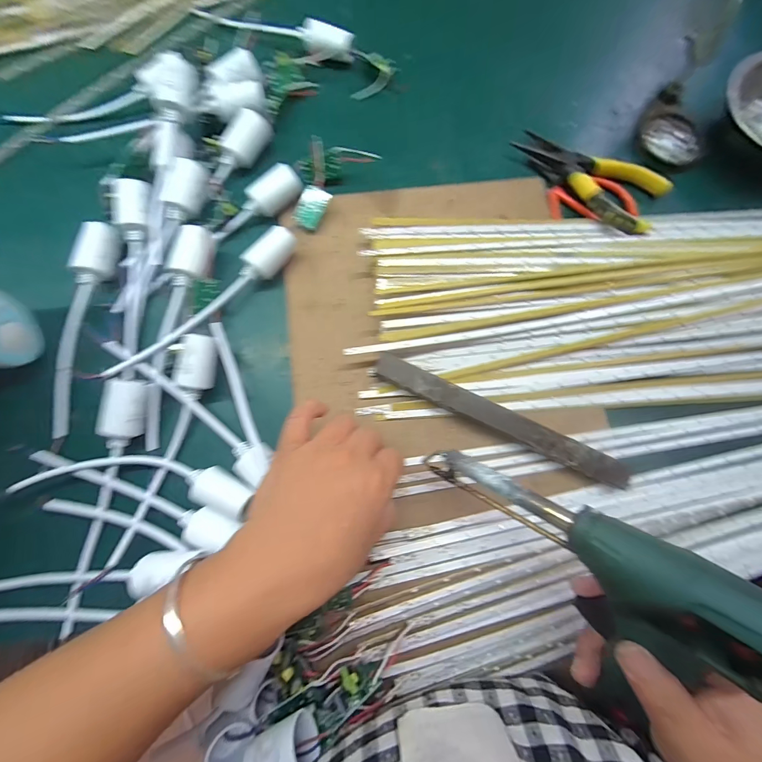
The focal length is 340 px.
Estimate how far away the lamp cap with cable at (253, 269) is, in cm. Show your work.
Edge pixels: (111, 378), (287, 228)
Actual size ≈ 19.7 cm
Size in the image = √((287 − 111)² + (378 − 228)²) = 231 px
Depth = focal length × actual size ÷ size in the image = 340 × 19.7 ÷ 231 = 29.0 cm
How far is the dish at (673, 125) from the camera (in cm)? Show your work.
Edge pixels: (662, 87), (691, 165)
Actual size ≈ 8.8 cm
Size in the image = √((691 − 662)² + (165 − 87)²) = 83 px
Depth = focal length × actual size ÷ size in the image = 340 × 8.8 ÷ 83 = 36.0 cm
